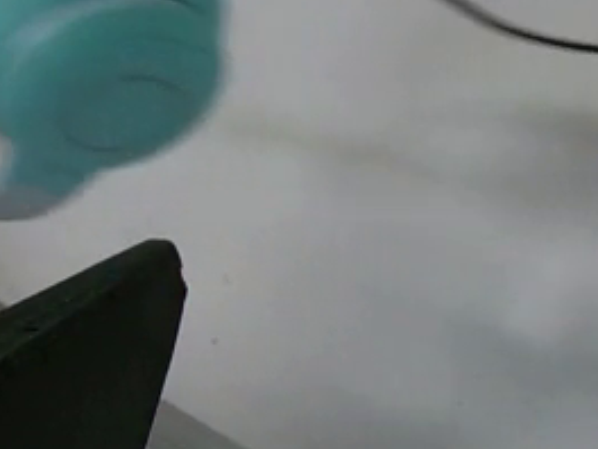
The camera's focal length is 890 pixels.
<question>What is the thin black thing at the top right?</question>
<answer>Looks like a cable</answer>
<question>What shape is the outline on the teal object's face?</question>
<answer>Roughly oval</answer>
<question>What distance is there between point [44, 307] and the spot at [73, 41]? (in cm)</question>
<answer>15.4</answer>
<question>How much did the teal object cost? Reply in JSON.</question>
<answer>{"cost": null, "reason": "can't tell from the photo"}</answer>
